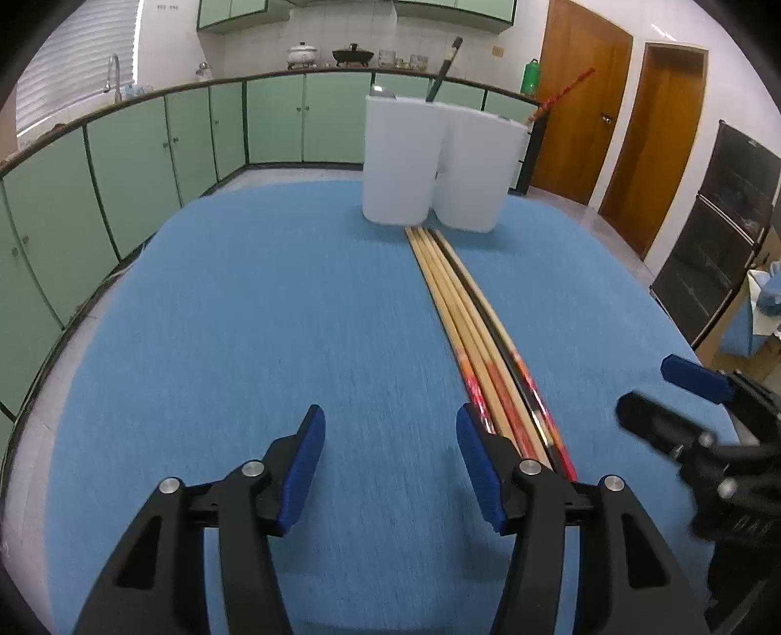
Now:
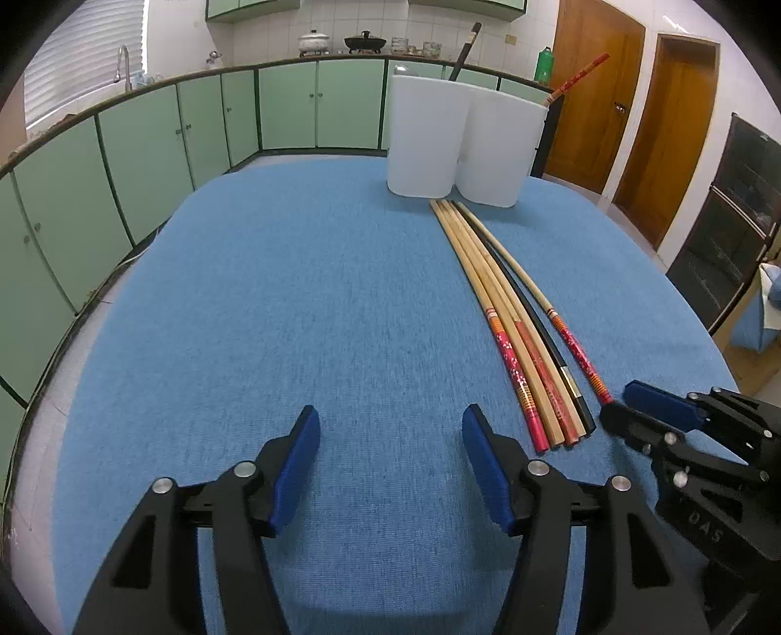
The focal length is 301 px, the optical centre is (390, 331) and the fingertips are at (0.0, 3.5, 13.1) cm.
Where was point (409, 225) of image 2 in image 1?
[383, 257]
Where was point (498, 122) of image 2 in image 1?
[476, 144]
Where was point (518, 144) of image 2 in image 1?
[497, 166]
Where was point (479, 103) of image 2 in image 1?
[457, 125]
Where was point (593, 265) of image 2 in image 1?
[574, 292]
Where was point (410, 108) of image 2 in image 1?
[384, 132]
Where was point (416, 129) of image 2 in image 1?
[391, 154]
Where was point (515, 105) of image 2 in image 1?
[493, 126]
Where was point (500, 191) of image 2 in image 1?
[478, 215]
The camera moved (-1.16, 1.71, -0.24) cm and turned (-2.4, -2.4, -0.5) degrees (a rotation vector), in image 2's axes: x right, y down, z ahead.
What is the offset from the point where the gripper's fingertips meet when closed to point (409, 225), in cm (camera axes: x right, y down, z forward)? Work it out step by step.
Match in image 1: (383, 257)
Lens distortion: too large to triangulate
Estimated depth ~ 23.2 cm
Right of the camera ~ 1.6 cm
Down from the camera ~ -8.6 cm
From the fingertips = (right, down, depth) - fingertips = (1.6, -8.6, 23.2) - (0.0, 3.5, 13.1) = (1.6, -12.1, 10.1) cm
Between the fingers? no
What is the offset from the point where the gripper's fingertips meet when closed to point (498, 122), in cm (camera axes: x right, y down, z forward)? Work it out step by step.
Match in image 1: (476, 144)
Lens distortion: too large to triangulate
Estimated depth ~ 20.7 cm
Right of the camera ~ 9.6 cm
Down from the camera ~ -18.7 cm
From the fingertips = (right, down, depth) - fingertips = (9.6, -18.7, 20.7) - (0.0, 3.5, 13.1) = (9.6, -22.2, 7.6) cm
Between the fingers? no
